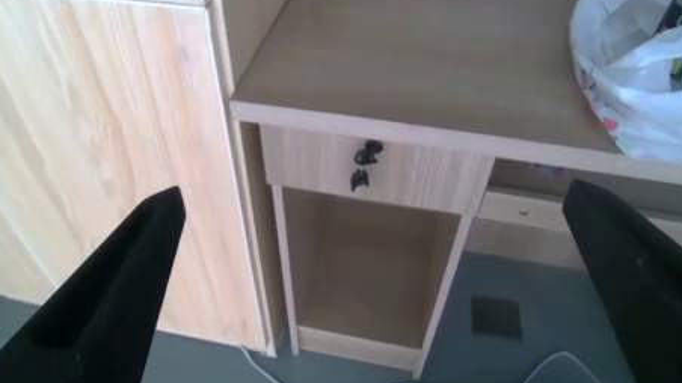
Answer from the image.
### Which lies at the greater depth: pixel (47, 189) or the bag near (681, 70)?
Pixel (47, 189)

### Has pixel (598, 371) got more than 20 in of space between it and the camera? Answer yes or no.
Yes

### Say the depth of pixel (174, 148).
~24 in

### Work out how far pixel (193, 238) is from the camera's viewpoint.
~29 in

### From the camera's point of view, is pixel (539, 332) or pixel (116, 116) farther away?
Pixel (539, 332)

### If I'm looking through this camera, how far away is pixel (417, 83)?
~23 in

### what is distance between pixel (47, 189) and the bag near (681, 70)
~32 in

